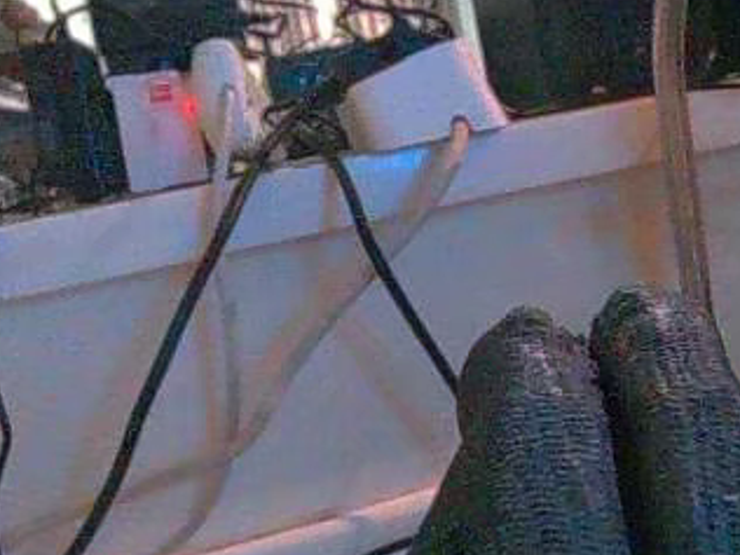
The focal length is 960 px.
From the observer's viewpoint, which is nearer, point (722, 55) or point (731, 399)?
point (731, 399)

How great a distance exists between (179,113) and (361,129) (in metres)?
0.114

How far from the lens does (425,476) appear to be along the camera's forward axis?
1.796 feet

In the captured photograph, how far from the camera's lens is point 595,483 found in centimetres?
6.8

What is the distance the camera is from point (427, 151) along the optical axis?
0.490 m

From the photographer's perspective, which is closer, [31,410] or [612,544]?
[612,544]

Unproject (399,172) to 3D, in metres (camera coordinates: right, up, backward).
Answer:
(0.016, 0.054, -0.493)

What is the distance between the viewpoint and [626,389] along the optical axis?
0.081 metres

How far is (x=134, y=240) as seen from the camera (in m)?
0.489

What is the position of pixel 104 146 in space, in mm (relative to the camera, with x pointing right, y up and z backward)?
(-144, 72, -545)

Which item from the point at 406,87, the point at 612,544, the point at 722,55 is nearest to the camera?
the point at 612,544

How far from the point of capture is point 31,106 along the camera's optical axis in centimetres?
54.0

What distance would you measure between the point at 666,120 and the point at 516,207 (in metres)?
0.096

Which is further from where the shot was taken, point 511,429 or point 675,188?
point 675,188

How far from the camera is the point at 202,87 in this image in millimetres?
505

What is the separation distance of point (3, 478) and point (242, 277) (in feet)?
0.513

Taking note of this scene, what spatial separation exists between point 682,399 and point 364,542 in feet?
1.604

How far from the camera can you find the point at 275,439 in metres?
0.529

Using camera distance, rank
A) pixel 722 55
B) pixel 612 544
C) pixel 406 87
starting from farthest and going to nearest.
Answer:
pixel 722 55, pixel 406 87, pixel 612 544

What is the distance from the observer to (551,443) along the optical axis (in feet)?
0.233

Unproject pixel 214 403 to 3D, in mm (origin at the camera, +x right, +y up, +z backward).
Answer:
(-81, -68, -516)

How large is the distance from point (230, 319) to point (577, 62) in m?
0.282
